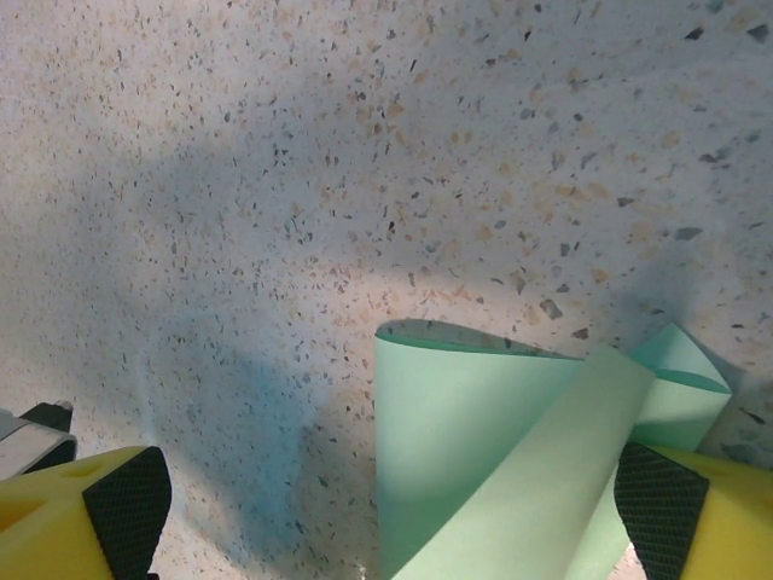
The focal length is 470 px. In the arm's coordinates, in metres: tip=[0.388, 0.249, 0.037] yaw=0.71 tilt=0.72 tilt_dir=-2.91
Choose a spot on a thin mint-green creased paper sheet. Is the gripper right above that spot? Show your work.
Thin mint-green creased paper sheet: at (495, 438)
Going straight down, the gripper lands at: (462, 425)
Offset right in the picture ≈ 0.009 m
Offset up in the picture ≈ -0.001 m
Picture right, in the arm's axes = (cos(yaw), sin(yaw)) = (cos(0.71), sin(0.71)) = (0.758, 0.652)
Picture up, in the arm's axes = (-sin(yaw), cos(yaw)) = (-0.652, 0.758)
Move = offset right × picture right + offset up × picture up = 0.009 × (0.758, 0.652) + (-0.001) × (-0.652, 0.758) = (0.007, 0.005) m
New position = tip + move = (0.388, 0.249) + (0.007, 0.005) = (0.395, 0.254) m
Distance to move = √(0.007² + 0.005²) = 0.009 m
Lined up (within 0.02 m)? 0.009 < 0.02, so yes
